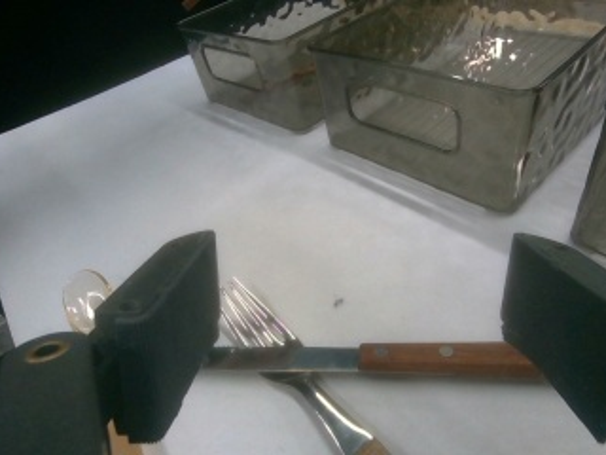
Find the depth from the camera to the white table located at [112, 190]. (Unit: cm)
~33.9 centimetres

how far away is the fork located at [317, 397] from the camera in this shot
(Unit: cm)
~17.5 centimetres

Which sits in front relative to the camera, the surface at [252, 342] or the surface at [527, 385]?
The surface at [527, 385]

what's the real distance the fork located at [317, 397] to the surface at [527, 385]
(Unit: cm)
~8.6 centimetres

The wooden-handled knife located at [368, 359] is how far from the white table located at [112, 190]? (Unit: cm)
~26.0 centimetres

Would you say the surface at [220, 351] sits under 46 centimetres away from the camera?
Yes

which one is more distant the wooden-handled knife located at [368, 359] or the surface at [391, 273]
The surface at [391, 273]

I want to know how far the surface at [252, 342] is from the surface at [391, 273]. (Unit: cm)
~8.0 centimetres

